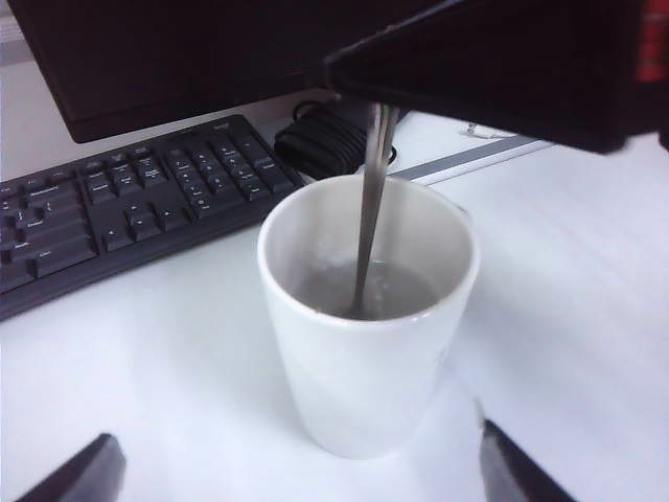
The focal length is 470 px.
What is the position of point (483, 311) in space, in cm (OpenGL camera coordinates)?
(8.9, -3.8, -30.3)

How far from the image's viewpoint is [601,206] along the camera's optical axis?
0.374 meters

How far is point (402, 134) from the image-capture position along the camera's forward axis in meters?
0.446

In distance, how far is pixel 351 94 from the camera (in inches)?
5.49

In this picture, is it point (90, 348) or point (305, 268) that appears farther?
point (90, 348)

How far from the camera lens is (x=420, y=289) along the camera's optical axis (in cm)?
21.0

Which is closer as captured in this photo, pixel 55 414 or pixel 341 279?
pixel 341 279

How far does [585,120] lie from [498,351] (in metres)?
0.186

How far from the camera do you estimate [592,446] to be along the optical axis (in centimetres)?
24.2

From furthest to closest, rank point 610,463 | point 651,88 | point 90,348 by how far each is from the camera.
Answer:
point 90,348, point 610,463, point 651,88

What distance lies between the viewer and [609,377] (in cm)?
27.0

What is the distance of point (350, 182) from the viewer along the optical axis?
0.195 m

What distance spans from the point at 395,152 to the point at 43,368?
307 mm

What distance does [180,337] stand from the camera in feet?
0.958

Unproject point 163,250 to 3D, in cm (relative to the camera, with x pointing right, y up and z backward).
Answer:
(-12.2, 0.1, -32.3)

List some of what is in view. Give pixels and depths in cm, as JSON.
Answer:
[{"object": "black full-size computer keyboard", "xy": [125, 209], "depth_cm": 34.1}]

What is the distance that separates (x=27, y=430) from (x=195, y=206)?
168 millimetres

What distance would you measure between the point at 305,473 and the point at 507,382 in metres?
0.121
